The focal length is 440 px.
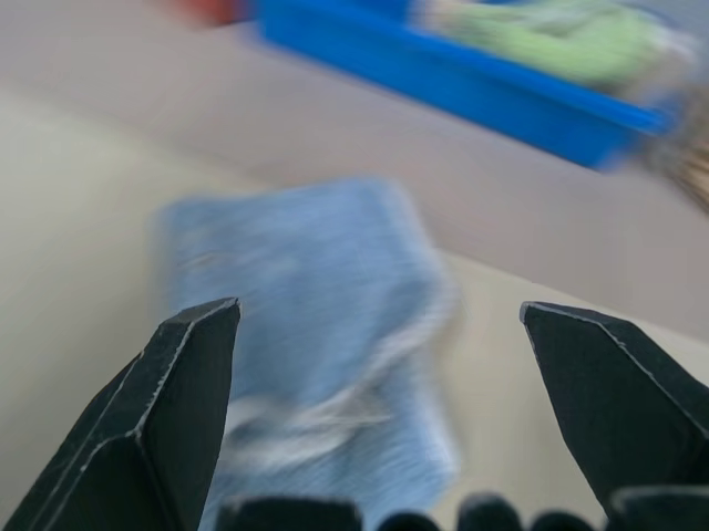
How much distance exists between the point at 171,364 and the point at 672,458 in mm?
73

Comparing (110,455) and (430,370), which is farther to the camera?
(430,370)

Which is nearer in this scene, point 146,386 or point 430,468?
point 146,386

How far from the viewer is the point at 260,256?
0.687ft

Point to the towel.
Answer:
[311, 333]

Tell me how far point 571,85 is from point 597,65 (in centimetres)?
2.6

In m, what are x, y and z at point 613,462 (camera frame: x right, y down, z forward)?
(0.043, 0.033, 0.071)

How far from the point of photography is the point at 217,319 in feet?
0.28

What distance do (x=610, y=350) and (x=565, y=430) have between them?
0.02 m

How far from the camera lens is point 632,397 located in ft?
0.22

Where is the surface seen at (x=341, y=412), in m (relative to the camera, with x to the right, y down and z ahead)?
(-0.003, 0.056, 0.167)

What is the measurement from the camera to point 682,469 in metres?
0.06

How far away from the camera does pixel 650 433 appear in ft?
0.21

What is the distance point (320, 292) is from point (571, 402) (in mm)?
131

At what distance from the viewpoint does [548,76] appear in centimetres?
31.6

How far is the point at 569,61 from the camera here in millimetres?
315

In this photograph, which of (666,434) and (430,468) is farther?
(430,468)

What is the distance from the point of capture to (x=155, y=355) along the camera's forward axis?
0.226 feet
